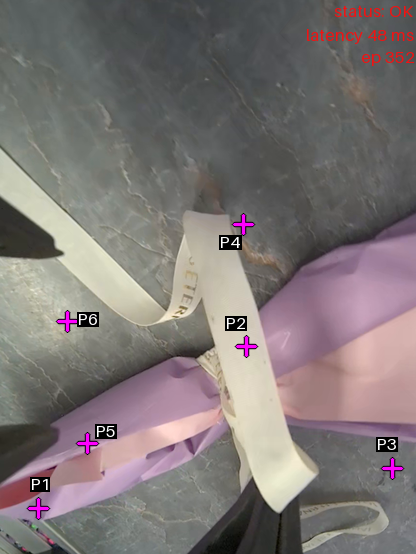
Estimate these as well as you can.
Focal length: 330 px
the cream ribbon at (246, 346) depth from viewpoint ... 13.5 cm.
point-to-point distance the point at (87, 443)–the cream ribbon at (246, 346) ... 13.1 cm.
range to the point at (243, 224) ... 23.8 cm.
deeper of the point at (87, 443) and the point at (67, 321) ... The point at (67, 321).
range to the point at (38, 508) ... 21.7 cm.
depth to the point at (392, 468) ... 36.6 cm.
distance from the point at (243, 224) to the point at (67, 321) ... 13.9 cm.
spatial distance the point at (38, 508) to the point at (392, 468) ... 37.0 cm.
